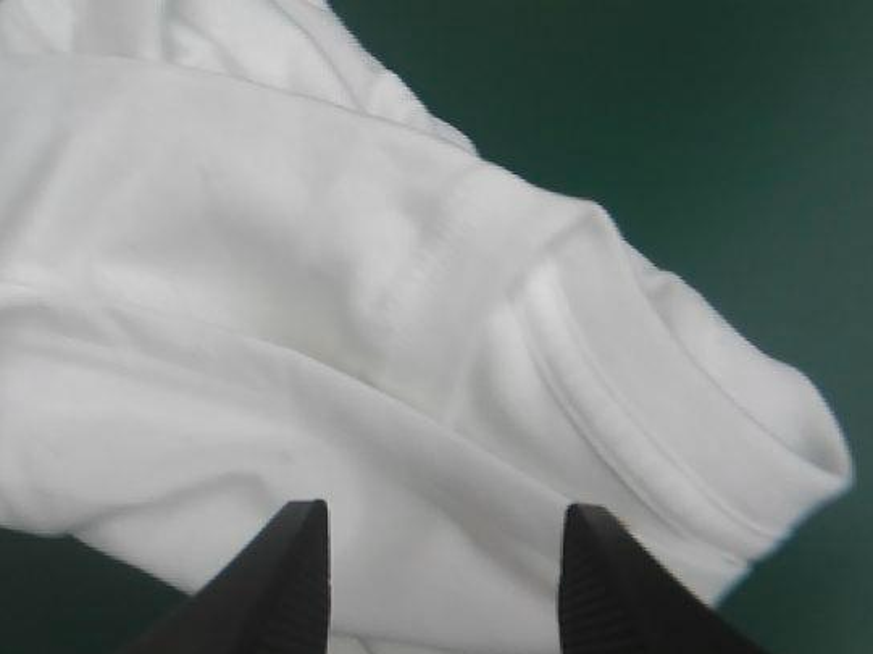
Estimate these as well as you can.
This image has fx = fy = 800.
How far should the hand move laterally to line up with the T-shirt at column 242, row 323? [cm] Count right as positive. -5.2
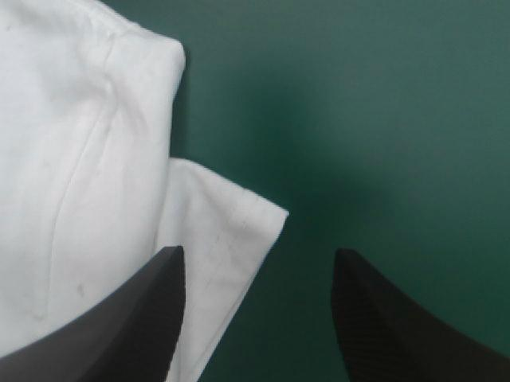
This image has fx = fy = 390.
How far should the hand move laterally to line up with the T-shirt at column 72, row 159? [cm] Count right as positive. -7.9
